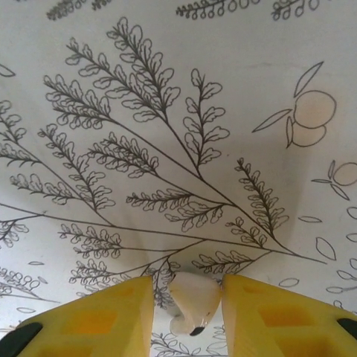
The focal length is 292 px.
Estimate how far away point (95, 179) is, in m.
0.076
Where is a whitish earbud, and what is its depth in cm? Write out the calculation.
Position in the image: (195, 304)
Edges: (175, 303), (219, 303)
Apparent size = 219 - 175 = 44 px
True size ≈ 1.4 cm
Depth = focal length · true size / apparent size = 292 · 1.4 / 44 = 9.3 cm
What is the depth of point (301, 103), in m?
0.064
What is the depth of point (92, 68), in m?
0.062
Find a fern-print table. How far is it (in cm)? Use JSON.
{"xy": [167, 111], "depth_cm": 6.6}
